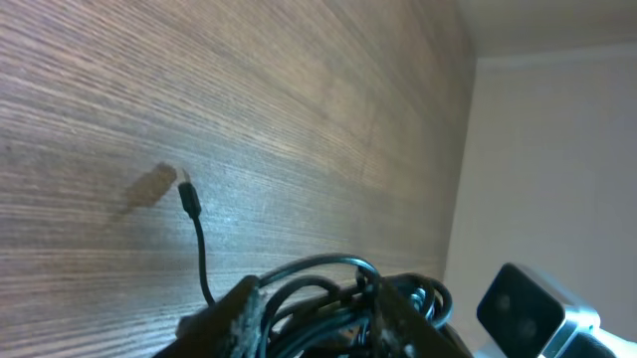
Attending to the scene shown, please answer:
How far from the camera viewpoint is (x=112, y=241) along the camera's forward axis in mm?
177

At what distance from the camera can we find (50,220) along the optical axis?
0.505ft

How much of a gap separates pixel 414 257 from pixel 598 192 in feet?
1.29

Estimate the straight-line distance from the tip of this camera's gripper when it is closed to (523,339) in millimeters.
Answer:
130

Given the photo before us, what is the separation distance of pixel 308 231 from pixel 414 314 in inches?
9.85

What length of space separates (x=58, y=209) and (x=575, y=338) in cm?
25.2

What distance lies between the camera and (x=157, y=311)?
0.20 metres

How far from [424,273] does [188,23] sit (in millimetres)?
584

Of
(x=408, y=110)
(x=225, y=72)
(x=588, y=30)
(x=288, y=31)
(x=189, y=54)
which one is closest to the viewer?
(x=189, y=54)

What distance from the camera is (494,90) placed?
753 mm

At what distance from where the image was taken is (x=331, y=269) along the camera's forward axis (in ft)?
1.18

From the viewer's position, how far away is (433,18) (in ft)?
1.70

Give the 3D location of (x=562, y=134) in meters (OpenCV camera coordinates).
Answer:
(0.507, -0.094, 0.664)

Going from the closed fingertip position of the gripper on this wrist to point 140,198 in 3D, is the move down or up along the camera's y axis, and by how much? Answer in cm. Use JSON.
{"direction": "up", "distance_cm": 2.3}

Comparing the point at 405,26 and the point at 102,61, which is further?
the point at 405,26

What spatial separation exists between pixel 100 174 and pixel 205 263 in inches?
3.61

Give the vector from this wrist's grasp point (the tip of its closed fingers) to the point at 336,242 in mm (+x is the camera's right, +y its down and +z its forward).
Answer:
(21, 36, 266)

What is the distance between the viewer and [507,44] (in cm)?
70.5

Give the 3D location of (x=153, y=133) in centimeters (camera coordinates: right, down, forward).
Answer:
(-9.7, -2.7, 18.9)

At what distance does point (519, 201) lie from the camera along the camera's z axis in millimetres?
692

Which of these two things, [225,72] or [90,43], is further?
[225,72]

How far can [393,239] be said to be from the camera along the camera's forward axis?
486mm

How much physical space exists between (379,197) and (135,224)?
0.31 meters

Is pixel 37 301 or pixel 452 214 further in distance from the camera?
pixel 452 214

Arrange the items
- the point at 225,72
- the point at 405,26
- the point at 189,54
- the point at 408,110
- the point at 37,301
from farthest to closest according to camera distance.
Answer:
the point at 408,110 → the point at 405,26 → the point at 225,72 → the point at 189,54 → the point at 37,301

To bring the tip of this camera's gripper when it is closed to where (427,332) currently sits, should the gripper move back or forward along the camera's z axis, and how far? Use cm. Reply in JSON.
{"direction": "back", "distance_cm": 3.3}

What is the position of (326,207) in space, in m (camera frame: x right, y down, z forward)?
(0.008, 0.029, 0.338)
